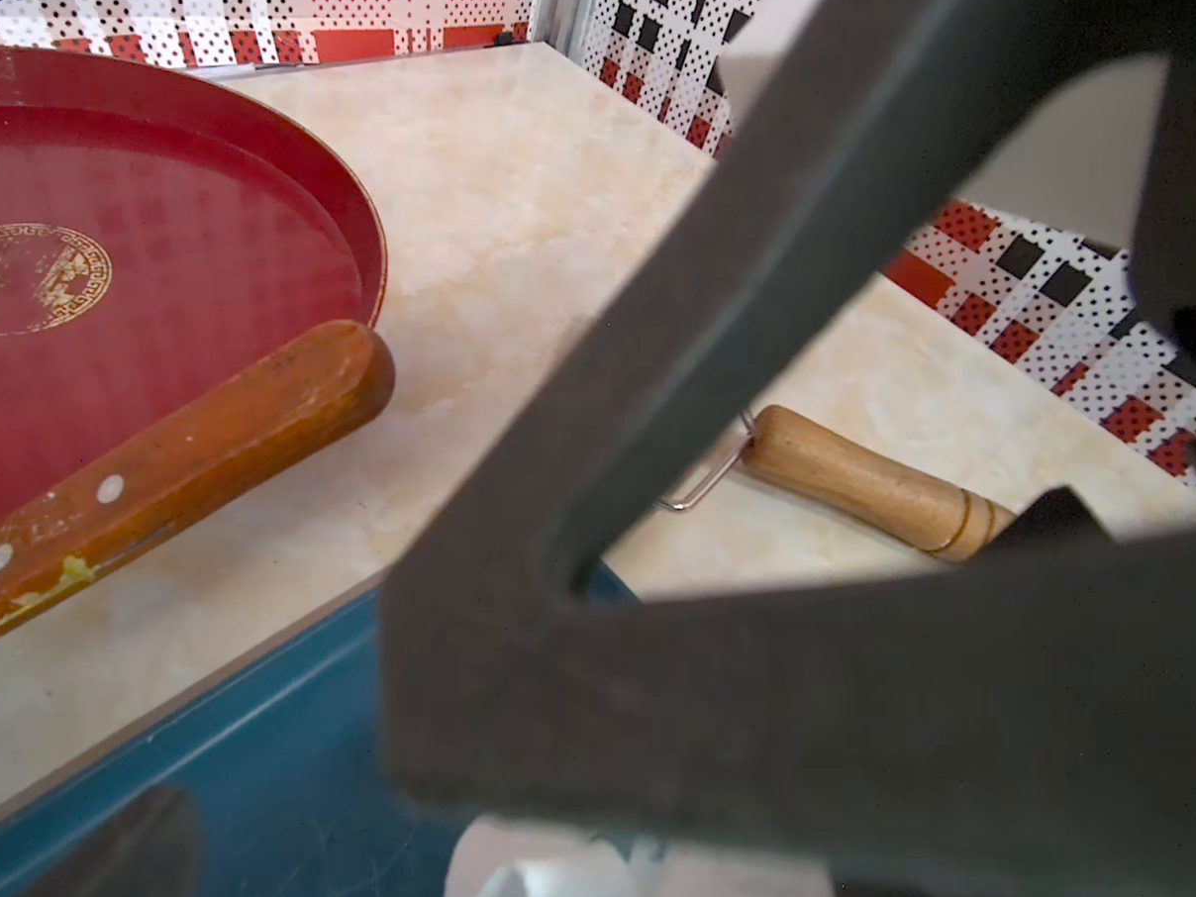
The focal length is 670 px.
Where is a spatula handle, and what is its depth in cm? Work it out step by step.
Location: (319, 387)
Opposite edges: (138, 433), (193, 523)
Size in the image = sqrt((193 - 138)^2 + (523 - 433)^2) = 105 px
Actual size ≈ 2.4 cm
Depth = focal length * actual size / size in the image = 670 * 2.4 / 105 = 15.3 cm
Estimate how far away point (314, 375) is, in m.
0.15
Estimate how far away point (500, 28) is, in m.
0.60
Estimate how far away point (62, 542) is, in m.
0.15
